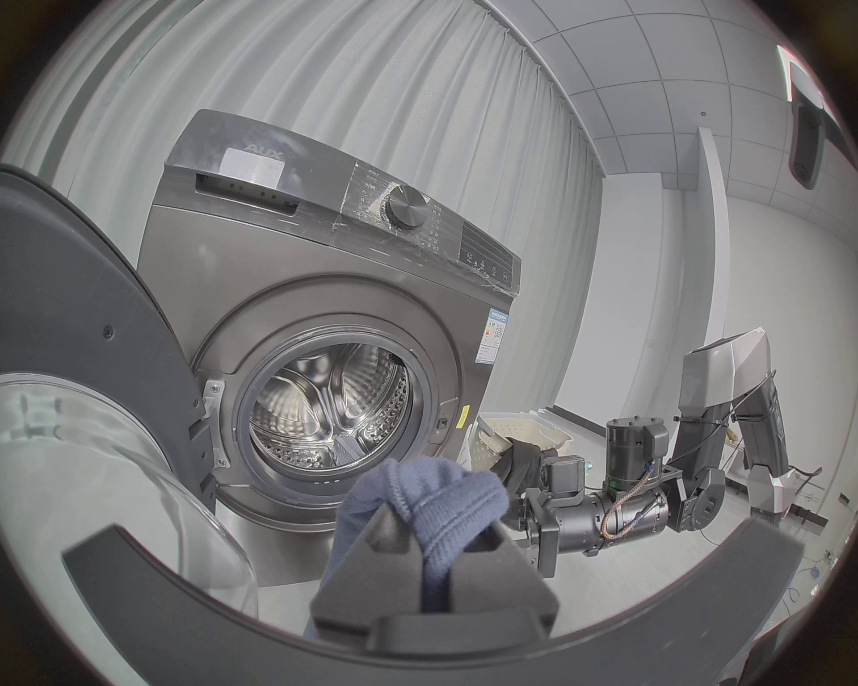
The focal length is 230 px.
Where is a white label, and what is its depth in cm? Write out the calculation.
Location: (493, 334)
Edge pixels: (484, 363), (499, 311)
Apparent size = sqrt((499 - 484)^2 + (363 - 311)^2) = 54 px
Real size: about 11.3 cm
Depth = focal length * real size / apparent size = 230 * 11.3 / 54 = 48.1 cm
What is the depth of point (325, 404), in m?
0.600
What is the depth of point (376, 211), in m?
0.266
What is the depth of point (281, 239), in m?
0.219
